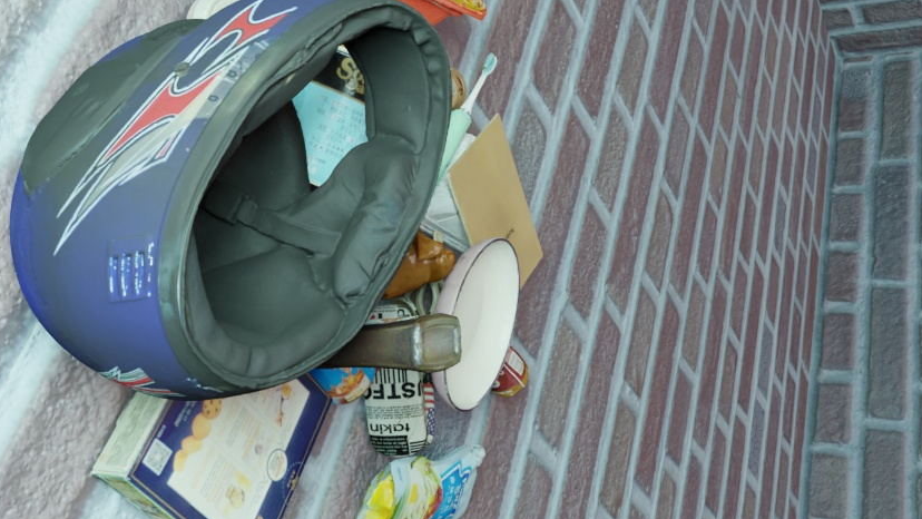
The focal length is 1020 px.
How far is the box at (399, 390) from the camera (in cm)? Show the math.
Opposite edges: (395, 299), (401, 456)
Actual span ≈ 17.0 cm
Apparent span = √((401 − 395)² + (456 − 299)²) = 157 px
Depth = focal length × actual span ÷ apparent span = 1020 × 17.0 ÷ 157 = 110.4 cm
